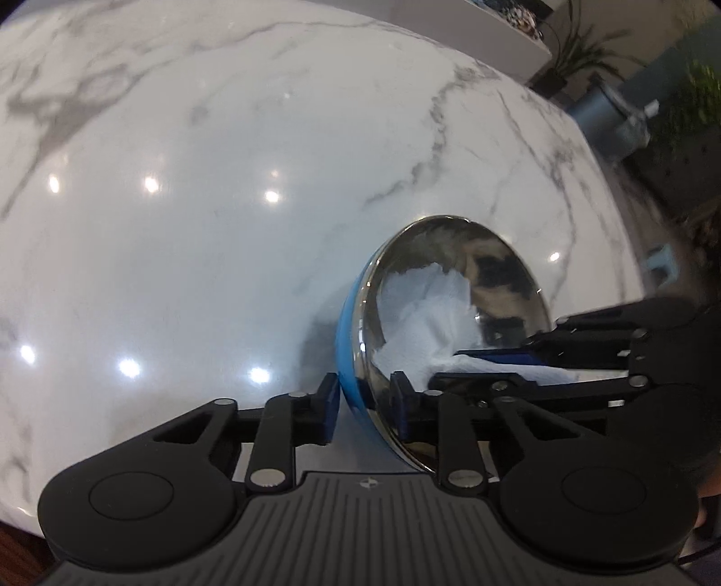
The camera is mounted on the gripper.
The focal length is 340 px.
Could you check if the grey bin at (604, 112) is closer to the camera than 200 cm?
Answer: Yes
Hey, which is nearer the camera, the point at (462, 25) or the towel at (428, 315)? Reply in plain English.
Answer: It's the towel at (428, 315).
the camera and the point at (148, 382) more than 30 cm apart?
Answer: No
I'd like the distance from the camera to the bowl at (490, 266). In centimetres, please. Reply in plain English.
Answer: Close to 18.0 cm.
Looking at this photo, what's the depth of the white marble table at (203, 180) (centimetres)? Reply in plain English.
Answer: It's about 19.7 cm away.
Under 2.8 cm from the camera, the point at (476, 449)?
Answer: No
